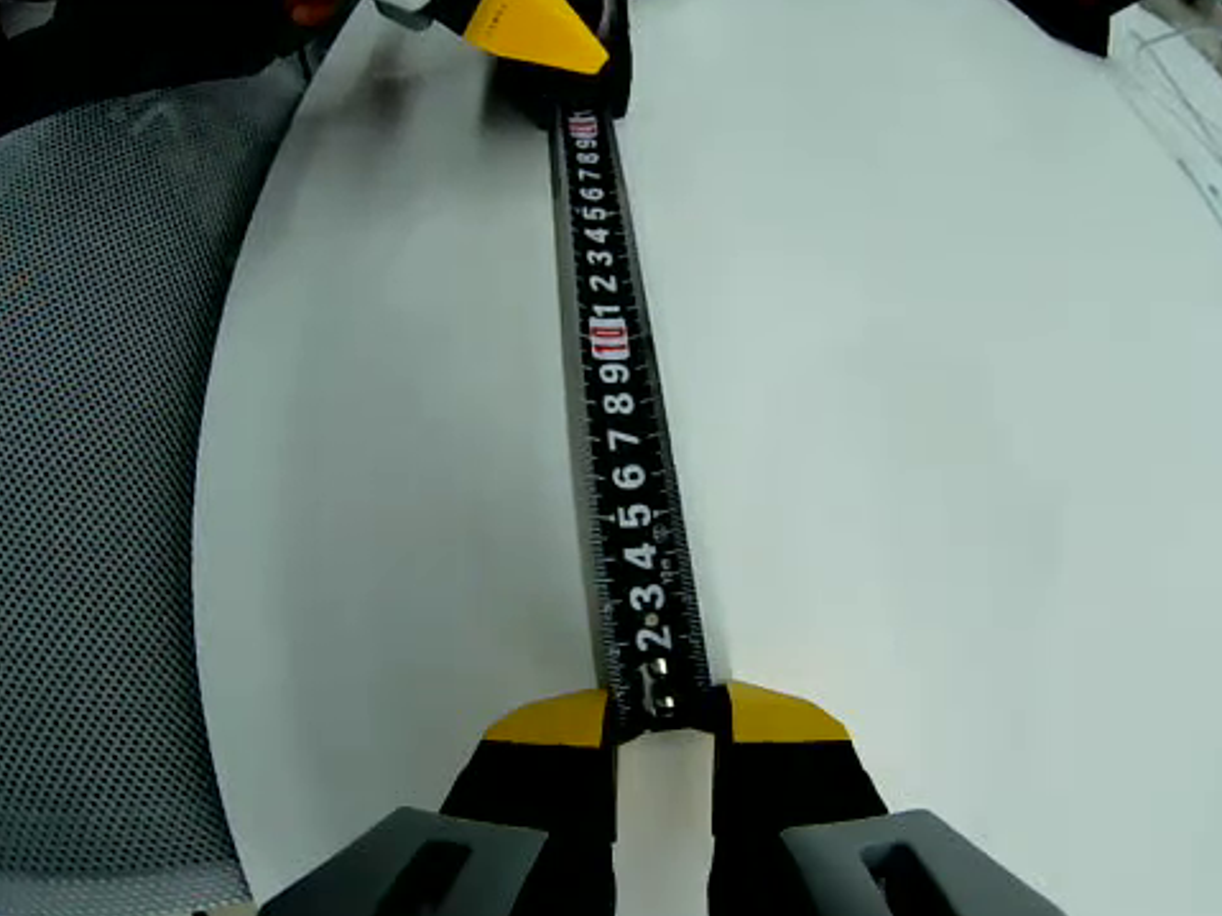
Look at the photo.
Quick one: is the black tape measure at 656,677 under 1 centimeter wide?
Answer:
no
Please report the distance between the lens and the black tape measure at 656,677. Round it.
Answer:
approx. 11 centimeters
